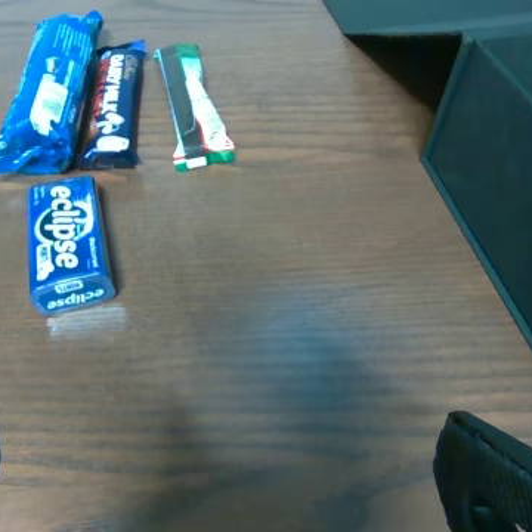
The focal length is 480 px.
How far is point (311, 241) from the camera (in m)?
0.268
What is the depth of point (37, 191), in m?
0.271
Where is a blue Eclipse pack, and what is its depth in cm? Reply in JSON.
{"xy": [71, 280], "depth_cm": 23.4}
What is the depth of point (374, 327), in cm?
23.4
